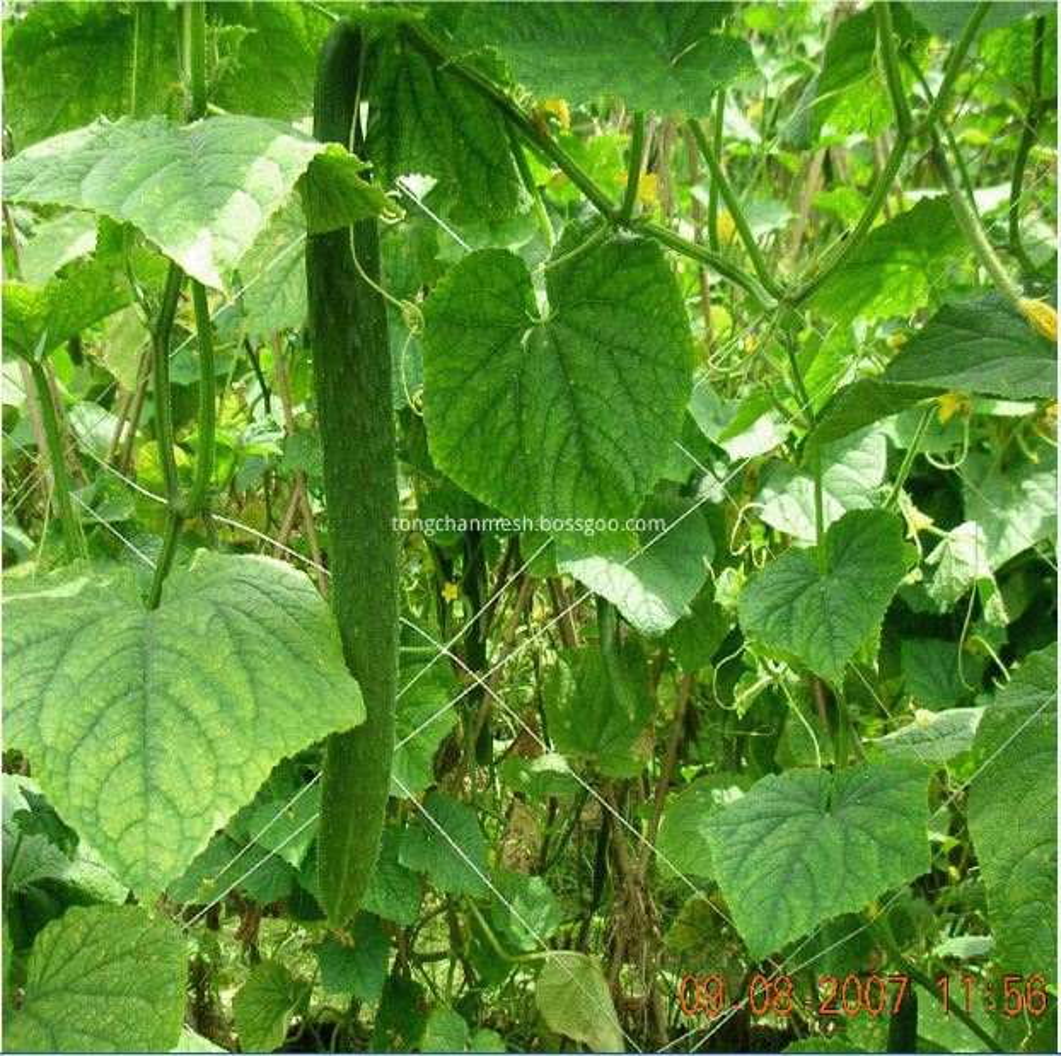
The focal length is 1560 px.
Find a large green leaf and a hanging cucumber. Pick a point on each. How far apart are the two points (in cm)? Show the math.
Large green leaf: pixel (556, 376), depth ~ 70.7 cm
Hanging cucumber: pixel (353, 505), depth ~ 68.1 cm
Offset across the image ~ 10.7 cm
Depth offset = 70.7 - 68.1 = 2.6 cm
Distance = sqrt(offset across the image**2 + depth offset**2) = sqrt(10.7**2 + 2.6**2) = 11.0 cm
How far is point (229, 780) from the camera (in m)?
0.593
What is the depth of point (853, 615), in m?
0.795
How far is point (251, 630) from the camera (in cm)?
63.4
